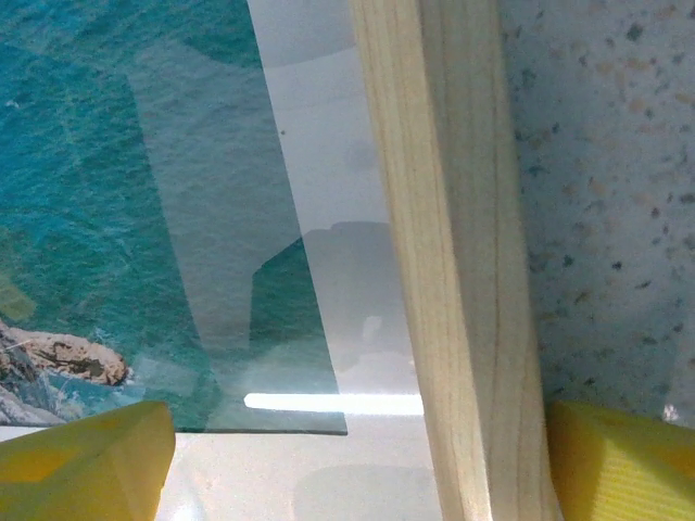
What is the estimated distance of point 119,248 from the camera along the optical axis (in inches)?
4.56

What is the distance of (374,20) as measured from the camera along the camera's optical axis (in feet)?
0.23

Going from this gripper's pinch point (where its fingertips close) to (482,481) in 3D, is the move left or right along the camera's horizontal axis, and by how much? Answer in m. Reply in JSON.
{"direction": "right", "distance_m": 0.024}

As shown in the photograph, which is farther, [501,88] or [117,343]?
[117,343]

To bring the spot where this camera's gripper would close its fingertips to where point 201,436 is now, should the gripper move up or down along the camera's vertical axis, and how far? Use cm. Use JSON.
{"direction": "down", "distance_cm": 1.8}

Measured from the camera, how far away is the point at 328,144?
0.303 ft

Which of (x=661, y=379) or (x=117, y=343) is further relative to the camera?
(x=117, y=343)

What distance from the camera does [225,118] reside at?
0.319 feet

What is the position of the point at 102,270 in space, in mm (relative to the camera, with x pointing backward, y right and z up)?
(-120, -70, -2)

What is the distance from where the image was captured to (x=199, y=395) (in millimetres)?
124

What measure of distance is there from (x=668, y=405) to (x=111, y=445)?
10.7 centimetres

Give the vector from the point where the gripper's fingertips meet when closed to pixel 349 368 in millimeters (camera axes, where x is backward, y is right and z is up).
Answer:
(-14, -1, 8)

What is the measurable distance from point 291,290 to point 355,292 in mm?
16

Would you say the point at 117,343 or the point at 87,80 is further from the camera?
the point at 117,343

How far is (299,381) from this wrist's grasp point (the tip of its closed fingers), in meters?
0.03

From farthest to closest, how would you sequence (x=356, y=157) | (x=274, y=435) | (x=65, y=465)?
1. (x=274, y=435)
2. (x=356, y=157)
3. (x=65, y=465)

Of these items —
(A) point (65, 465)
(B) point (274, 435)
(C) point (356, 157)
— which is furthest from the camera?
(B) point (274, 435)

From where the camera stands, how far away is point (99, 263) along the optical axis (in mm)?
119

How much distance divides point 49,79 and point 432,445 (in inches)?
5.00

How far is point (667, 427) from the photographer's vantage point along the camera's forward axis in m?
0.07

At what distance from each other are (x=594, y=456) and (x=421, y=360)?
0.03 m

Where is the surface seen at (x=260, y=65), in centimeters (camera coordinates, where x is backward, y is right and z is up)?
(-9.2, -1.9, 4.3)

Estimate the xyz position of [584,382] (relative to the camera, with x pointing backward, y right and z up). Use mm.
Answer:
(-91, 51, -25)

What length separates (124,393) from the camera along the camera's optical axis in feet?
0.43

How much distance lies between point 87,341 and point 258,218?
73 millimetres

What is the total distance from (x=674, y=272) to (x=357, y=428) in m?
0.08

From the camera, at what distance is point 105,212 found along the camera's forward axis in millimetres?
114
